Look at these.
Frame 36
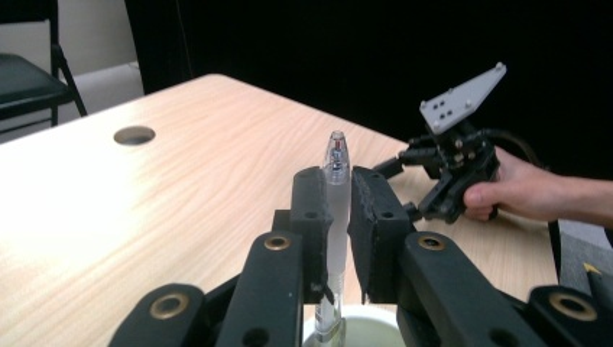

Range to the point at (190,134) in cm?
approximately 43.5cm
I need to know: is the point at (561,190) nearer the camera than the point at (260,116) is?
yes
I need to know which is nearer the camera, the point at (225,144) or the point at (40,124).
the point at (225,144)
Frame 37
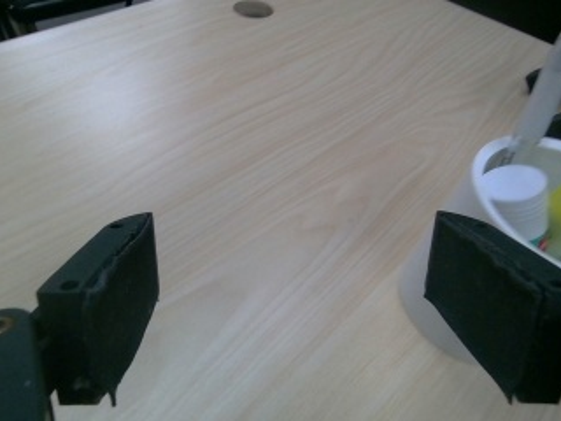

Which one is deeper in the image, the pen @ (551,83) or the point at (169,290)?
the point at (169,290)
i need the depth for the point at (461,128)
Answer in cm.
approximately 36.0cm
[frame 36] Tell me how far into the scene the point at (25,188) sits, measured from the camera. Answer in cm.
approximately 31.5cm
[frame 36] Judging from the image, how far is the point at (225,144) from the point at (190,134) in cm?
approximately 5.5cm
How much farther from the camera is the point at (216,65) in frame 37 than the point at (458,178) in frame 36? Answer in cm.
6.4cm
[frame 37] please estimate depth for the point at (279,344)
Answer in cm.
approximately 21.4cm
